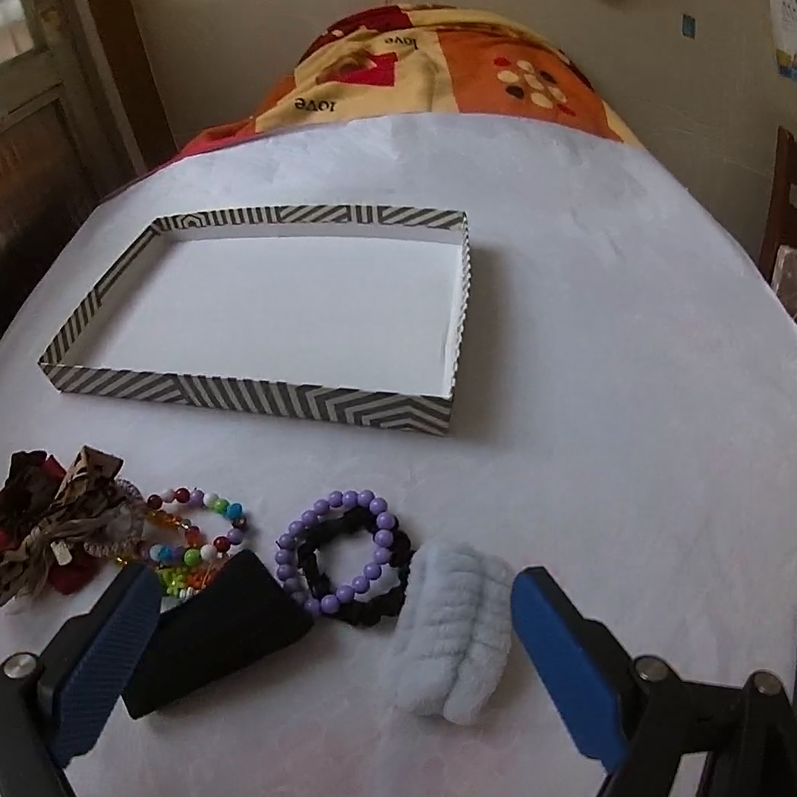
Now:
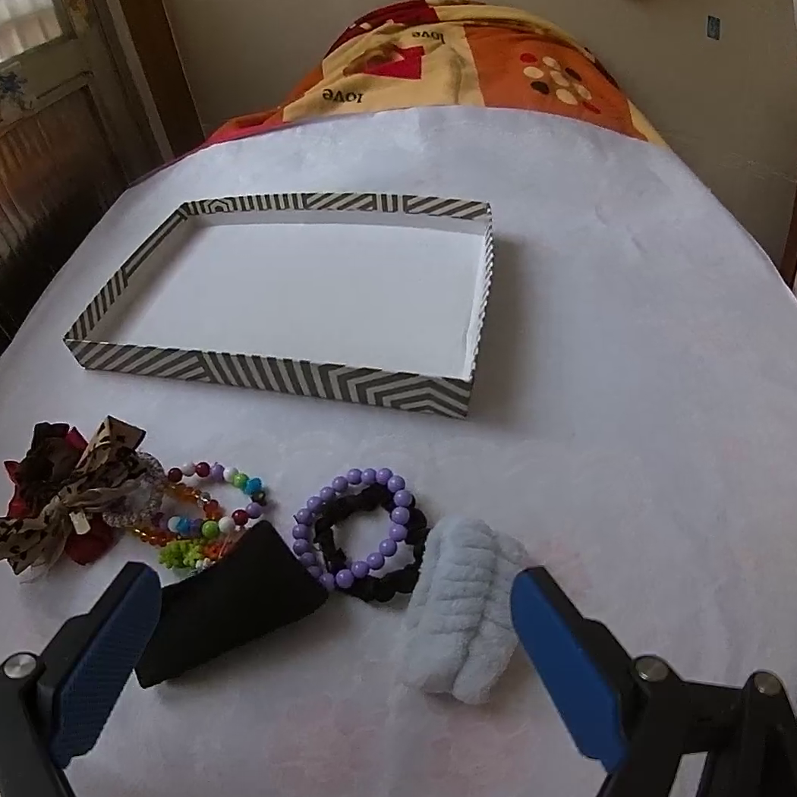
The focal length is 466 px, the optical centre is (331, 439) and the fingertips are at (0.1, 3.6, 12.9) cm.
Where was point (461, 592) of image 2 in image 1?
[449, 616]
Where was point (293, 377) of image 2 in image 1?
[270, 399]
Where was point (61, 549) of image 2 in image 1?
[44, 580]
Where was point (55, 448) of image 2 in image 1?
[33, 477]
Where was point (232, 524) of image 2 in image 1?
[214, 551]
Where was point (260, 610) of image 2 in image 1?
[246, 639]
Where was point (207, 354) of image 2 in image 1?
[183, 376]
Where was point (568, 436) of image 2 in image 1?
[549, 450]
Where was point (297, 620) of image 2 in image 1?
[284, 647]
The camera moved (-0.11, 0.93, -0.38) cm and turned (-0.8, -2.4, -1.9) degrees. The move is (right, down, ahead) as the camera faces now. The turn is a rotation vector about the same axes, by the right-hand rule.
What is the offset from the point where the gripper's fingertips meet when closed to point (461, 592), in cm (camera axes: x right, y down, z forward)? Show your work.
In image 1: (449, 616)
Lens distortion: too large to triangulate
Depth ≈ 18.7 cm
Right of the camera ≈ 5.6 cm
Down from the camera ≈ 6.6 cm
From the fingertips = (right, down, depth) − fingertips = (5.6, 6.6, 18.7) − (0.1, 3.6, 12.9) = (5.5, 3.0, 5.8) cm
Between the fingers? no
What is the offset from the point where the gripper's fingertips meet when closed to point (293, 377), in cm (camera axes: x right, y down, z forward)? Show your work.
In image 1: (270, 399)
Lens distortion: small
With the camera's turn undone = (270, 399) rotated by (0.8, 2.4, 1.9) degrees = (291, 391)
Disparity in y = 391 − 377 = 14 px
Pixels from centre = 391 − 439 = -48 px
Depth = (focal length × move down − pixels from centre × move ahead) ÷ disparity = (466 × 0.93 − (-48) × (-0.38)) ÷ 14 = (433.38 − 18.24) ÷ 14 = 415.14 ÷ 14 = 29.7 cm
Right of the camera = (x − centre x) × depth ÷ focal length = (293 − 331) × 29.7 ÷ 466 = -2.4 cm
Down from the camera = (y − centre y) × depth ÷ focal length = (377 − 439) × 29.7 ÷ 466 = -4.0 cm
From the fingertips = (right, down, depth) − fingertips = (-2.4, -4.0, 29.7) − (0.1, 3.6, 12.9) = (-2.5, -7.6, 16.8) cm
Between the fingers? no
